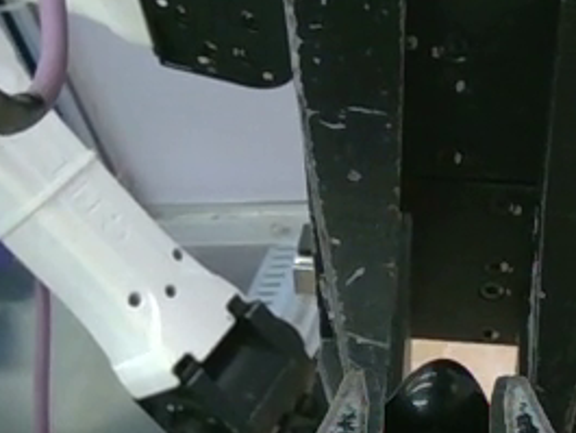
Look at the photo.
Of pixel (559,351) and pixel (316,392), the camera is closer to pixel (559,351).
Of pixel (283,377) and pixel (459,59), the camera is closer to pixel (459,59).
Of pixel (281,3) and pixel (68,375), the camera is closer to pixel (281,3).
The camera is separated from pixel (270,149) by 82.4 cm.
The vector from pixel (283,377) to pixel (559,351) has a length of 36.6 cm.
